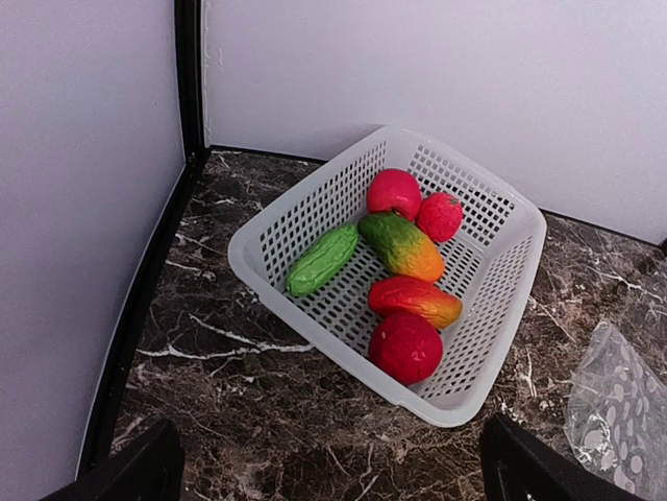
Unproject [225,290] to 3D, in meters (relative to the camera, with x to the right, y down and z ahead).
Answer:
(-0.114, 0.044, 0.401)

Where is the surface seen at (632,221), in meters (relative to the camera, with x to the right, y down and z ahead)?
(0.746, -0.073, 0.642)

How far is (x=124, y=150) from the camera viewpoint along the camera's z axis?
0.357m

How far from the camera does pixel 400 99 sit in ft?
1.647

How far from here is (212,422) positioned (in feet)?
1.015

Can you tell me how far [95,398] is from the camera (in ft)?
1.064

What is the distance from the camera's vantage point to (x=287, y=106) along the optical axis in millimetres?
526

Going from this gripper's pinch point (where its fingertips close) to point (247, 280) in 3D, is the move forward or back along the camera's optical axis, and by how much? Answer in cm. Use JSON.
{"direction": "forward", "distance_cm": 20.4}

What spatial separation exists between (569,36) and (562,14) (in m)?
0.038

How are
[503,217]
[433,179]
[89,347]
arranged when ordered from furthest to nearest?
[433,179]
[503,217]
[89,347]

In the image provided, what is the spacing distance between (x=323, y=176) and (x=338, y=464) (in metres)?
0.302

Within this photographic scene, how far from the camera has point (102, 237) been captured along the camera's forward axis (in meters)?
0.337

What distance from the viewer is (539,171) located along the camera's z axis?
22.68 inches

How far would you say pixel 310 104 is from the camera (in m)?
0.520

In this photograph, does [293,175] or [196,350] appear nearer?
[196,350]

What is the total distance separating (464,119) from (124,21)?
1.619 ft

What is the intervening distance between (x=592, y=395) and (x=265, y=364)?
0.418 meters

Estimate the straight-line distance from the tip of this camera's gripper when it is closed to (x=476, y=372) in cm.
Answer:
24.4

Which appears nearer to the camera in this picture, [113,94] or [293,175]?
[113,94]

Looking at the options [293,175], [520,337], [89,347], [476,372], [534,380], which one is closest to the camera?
[476,372]

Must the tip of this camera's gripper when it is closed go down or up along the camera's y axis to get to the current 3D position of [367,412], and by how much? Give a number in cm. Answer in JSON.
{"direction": "down", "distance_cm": 11.1}

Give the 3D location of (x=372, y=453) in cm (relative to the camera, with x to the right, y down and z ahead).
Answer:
(4.8, 20.0, 31.6)

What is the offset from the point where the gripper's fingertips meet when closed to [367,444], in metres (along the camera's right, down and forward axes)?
(0.040, 0.137, 0.228)

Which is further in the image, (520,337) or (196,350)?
(520,337)

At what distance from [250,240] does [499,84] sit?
1.437 ft

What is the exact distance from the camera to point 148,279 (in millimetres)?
398

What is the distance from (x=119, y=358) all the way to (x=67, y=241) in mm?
152
